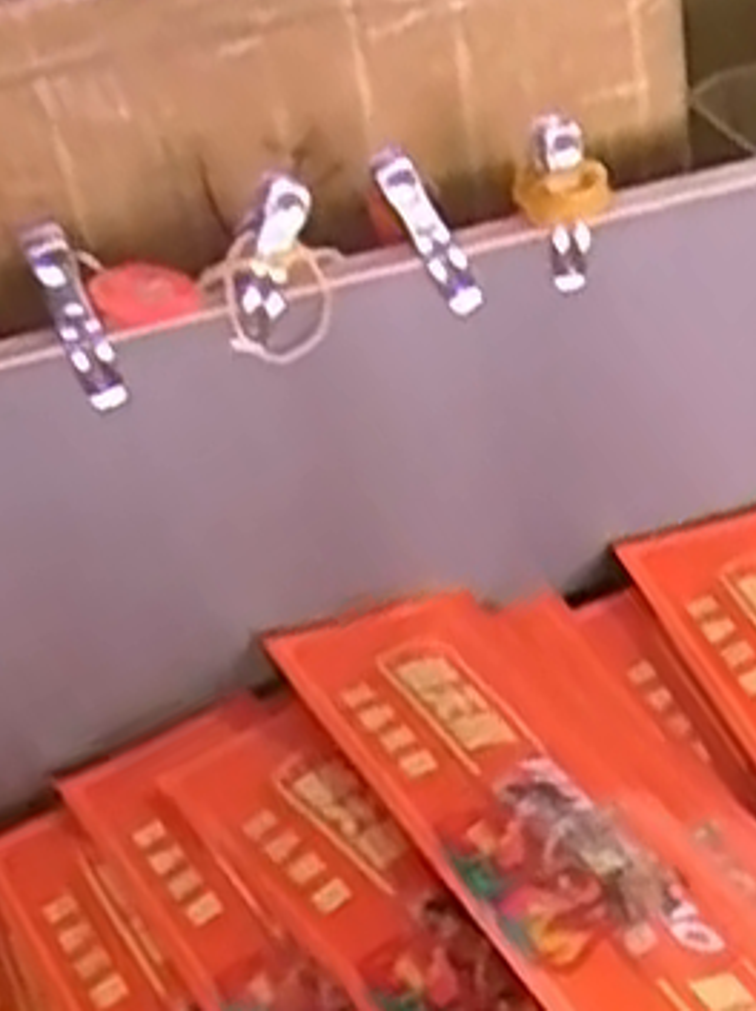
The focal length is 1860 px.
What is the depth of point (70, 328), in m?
0.595
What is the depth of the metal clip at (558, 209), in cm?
64.5
